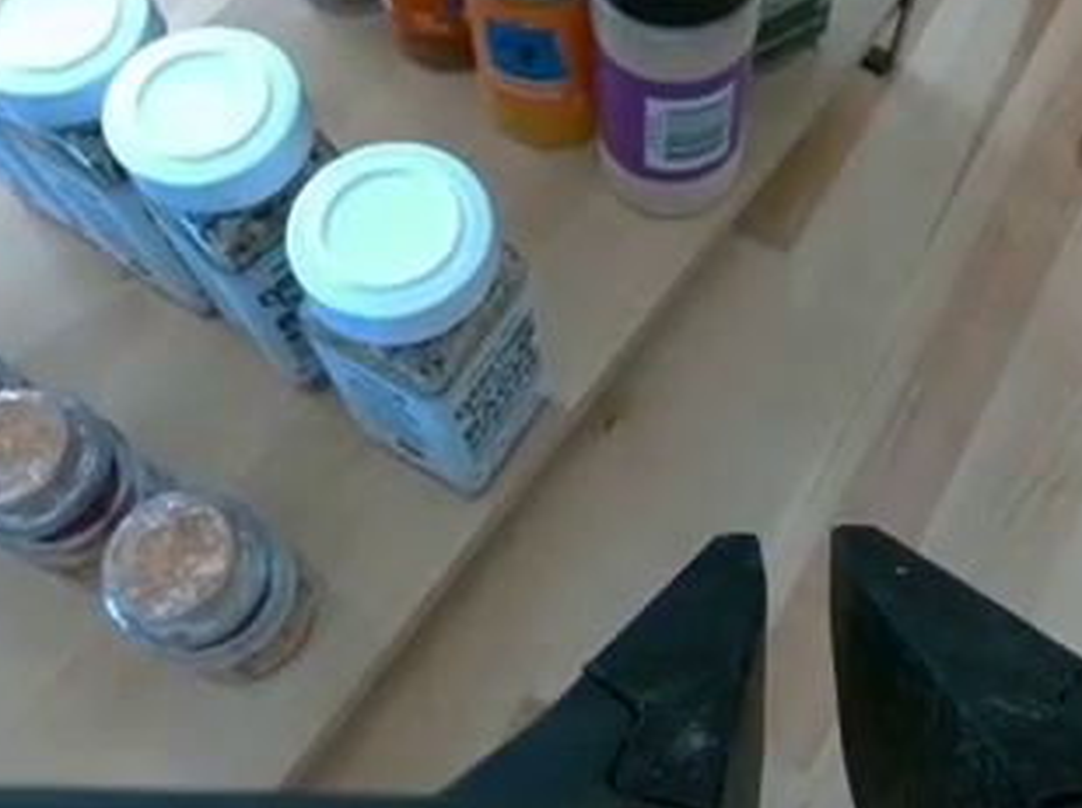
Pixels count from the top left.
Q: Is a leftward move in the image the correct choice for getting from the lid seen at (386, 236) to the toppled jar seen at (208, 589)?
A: yes
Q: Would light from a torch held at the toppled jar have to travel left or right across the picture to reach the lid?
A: right
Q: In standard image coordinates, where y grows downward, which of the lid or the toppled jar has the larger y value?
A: the toppled jar
